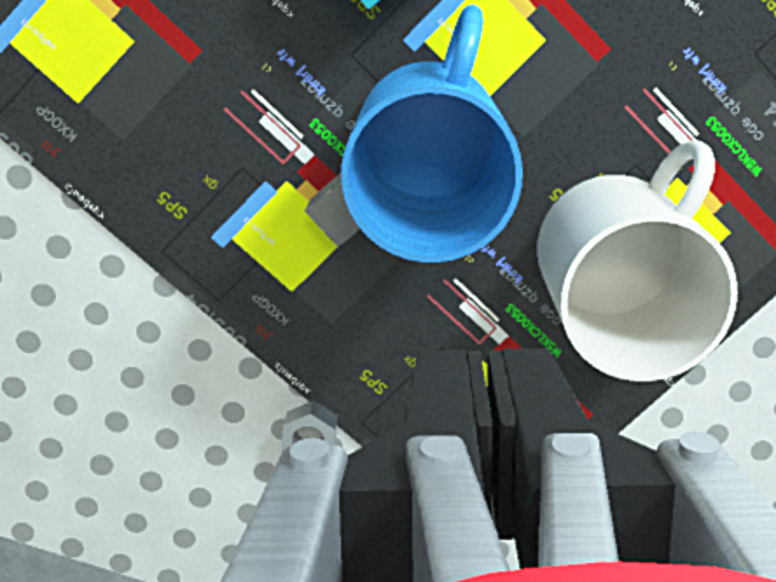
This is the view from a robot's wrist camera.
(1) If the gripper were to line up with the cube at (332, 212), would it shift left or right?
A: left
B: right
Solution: A
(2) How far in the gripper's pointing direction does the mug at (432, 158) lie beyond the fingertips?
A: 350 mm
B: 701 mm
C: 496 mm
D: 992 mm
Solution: A
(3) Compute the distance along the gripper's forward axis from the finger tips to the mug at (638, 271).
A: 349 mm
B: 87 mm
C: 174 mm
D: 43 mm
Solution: A
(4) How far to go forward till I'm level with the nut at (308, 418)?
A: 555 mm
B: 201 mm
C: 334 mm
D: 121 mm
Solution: C
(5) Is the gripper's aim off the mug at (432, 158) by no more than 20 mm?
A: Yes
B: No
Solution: B
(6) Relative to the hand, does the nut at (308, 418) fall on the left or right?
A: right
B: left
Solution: B
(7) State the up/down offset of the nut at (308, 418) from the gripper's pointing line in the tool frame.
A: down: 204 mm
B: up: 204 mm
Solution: A
